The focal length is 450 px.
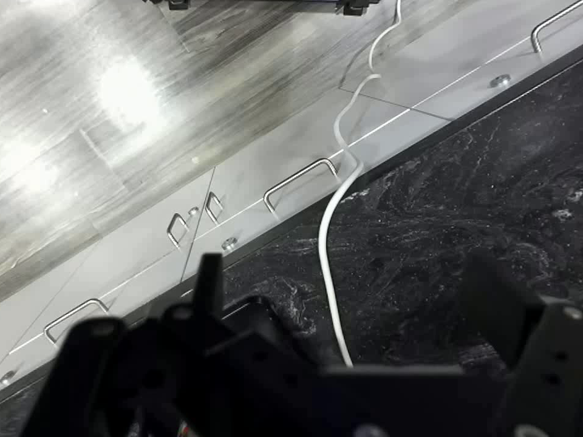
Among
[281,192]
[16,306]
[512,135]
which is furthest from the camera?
[16,306]

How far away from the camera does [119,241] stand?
3.743 ft

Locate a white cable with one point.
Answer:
[323, 255]

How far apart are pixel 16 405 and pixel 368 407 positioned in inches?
25.39

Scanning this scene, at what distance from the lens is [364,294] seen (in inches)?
21.91

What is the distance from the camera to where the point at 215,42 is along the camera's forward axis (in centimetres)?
130.9

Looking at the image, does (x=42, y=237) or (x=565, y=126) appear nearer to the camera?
(x=565, y=126)

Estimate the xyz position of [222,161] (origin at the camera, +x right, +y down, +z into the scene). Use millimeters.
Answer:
(-220, -181, 1405)

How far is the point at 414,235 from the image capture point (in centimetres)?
53.9

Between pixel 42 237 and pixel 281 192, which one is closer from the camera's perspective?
pixel 281 192

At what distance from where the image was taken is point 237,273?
0.53m

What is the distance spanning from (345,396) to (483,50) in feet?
2.69

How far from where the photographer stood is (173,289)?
1.826 feet

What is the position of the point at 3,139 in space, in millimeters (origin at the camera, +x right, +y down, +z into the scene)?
(-893, -246, 1322)

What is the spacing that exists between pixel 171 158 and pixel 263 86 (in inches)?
14.52

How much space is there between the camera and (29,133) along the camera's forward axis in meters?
1.33

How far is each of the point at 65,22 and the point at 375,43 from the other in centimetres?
87.8

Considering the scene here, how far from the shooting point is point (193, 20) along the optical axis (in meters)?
1.28
